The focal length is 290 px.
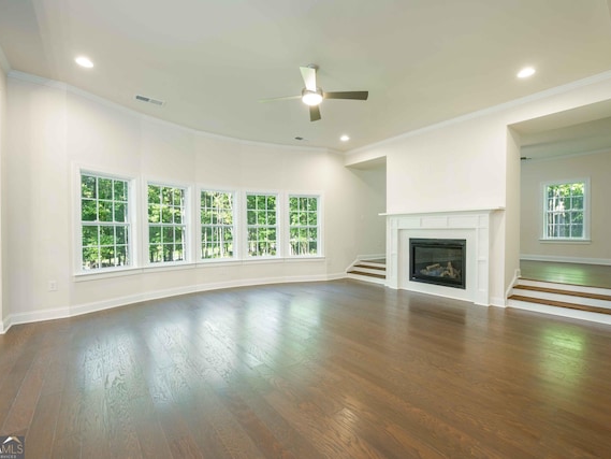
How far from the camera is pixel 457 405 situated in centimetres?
209

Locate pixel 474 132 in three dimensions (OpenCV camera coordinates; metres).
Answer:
(2.97, -1.70, 5.14)

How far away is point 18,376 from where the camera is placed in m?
2.43

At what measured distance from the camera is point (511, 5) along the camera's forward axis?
102 inches

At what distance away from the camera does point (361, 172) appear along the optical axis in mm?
8020

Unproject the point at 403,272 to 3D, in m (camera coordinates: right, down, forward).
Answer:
(2.10, 0.93, 6.26)

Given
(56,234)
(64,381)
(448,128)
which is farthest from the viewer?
(448,128)

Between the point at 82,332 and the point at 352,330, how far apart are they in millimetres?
3324

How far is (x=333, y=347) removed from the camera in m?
3.10

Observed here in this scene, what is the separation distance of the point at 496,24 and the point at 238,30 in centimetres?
251

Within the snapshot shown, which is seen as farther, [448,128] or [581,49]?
[448,128]

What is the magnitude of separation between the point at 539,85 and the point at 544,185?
536 centimetres

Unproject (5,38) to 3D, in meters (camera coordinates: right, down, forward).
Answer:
(-3.14, -2.00, 2.95)

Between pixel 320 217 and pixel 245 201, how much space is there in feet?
6.46

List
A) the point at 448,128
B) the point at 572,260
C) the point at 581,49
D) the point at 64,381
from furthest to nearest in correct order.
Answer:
1. the point at 572,260
2. the point at 448,128
3. the point at 581,49
4. the point at 64,381

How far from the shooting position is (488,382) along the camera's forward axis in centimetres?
242

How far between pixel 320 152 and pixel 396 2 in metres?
4.78

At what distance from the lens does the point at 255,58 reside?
3.31 m

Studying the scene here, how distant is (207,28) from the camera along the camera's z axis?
281 centimetres

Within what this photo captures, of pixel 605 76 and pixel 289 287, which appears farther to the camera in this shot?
pixel 289 287

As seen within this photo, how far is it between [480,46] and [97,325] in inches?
224

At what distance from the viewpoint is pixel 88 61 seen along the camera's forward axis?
337 cm

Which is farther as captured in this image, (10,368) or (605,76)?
(605,76)
